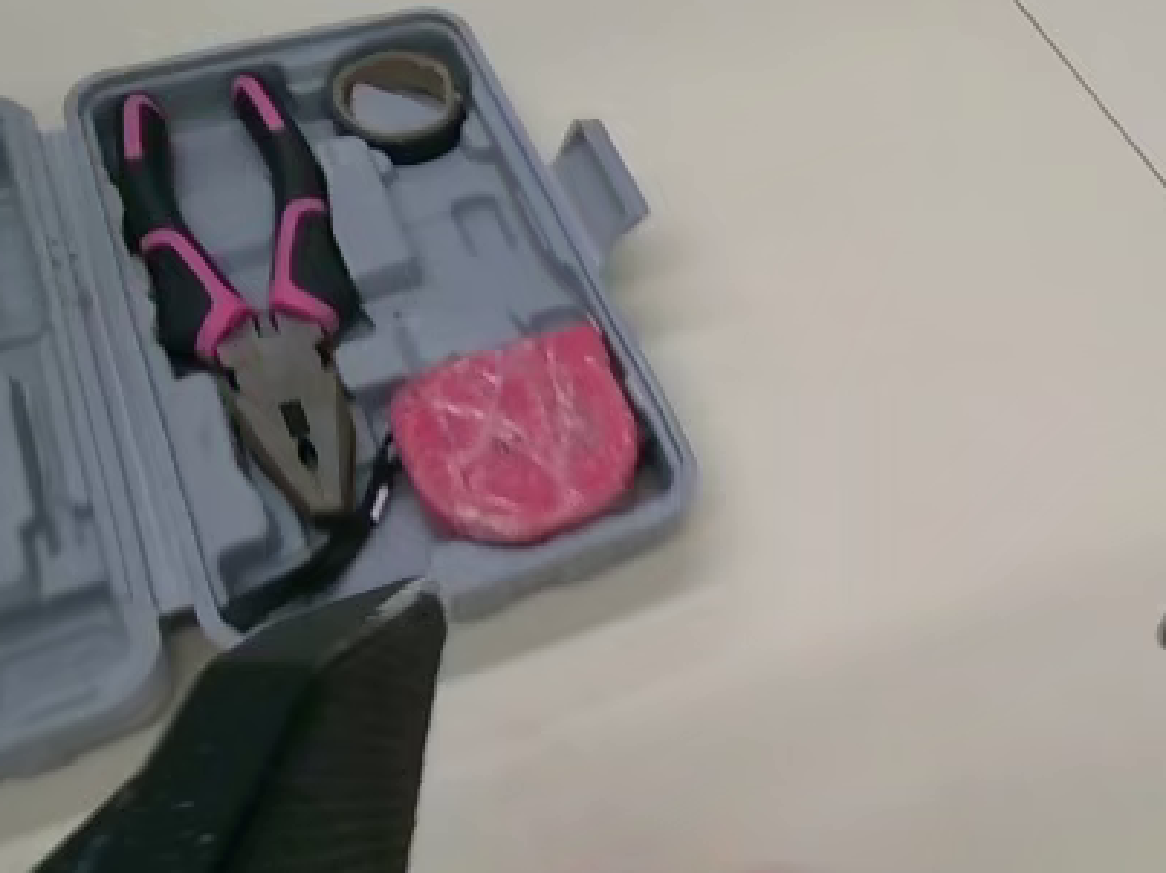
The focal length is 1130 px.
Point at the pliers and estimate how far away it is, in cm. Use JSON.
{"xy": [273, 359], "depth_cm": 28.8}
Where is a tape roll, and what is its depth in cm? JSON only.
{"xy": [394, 70], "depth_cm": 35.2}
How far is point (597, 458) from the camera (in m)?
0.275
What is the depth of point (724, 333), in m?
0.324
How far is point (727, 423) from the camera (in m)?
0.308
